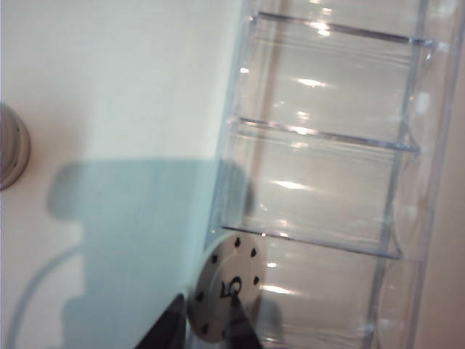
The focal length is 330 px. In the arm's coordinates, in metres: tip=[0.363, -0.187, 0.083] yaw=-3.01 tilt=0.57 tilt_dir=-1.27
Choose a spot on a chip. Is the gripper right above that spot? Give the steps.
Chip: at (225, 295)
Going straight down, the gripper lands at: (211, 298)
Gap right in the image ≈ 0.003 m
Gap up in the image ≈ -0.001 m
Image right, in the arm's axes = (cos(yaw), sin(yaw)) = (cos(-3.01), sin(-3.01)) = (-0.991, -0.131)
Image up, in the arm's axes = (-sin(yaw), cos(yaw)) = (0.131, -0.991)
Move = gap right · image right + gap up · image up = 0.003 · (-0.991, -0.131) + (-0.001) · (0.131, -0.991) = (-0.003, 0.001) m
Goal = tip + move = (0.363, -0.187) + (-0.003, 0.001) = (0.360, -0.186) m
Distance to move = √((-0.003)² + 0.001²) = 0.003 m
Lined up (within 0.02 m)? 0.003 < 0.02, so yes
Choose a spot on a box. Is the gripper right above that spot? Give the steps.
Box: at (326, 182)
Going straight down, the gripper lands at: (211, 298)
Gap right in the image ≈ 0.040 m
Gap up in the image ≈ 0.039 m
Image right, in the arm's axes = (cos(yaw), sin(yaw)) = (cos(-3.01), sin(-3.01)) = (-0.991, -0.131)
Image up, in the arm's axes = (-sin(yaw), cos(yaw)) = (0.131, -0.991)
Move = gap right · image right + gap up · image up = 0.040 · (-0.991, -0.131) + 0.039 · (0.131, -0.991) = (-0.035, -0.044) m
Goal = tip + move = (0.363, -0.187) + (-0.035, -0.044) = (0.328, -0.231) m
Distance to move = √((-0.035)² + (-0.044)²) = 0.056 m
Lined up (within 0.02 m)? 0.056 ≥ 0.02, so no
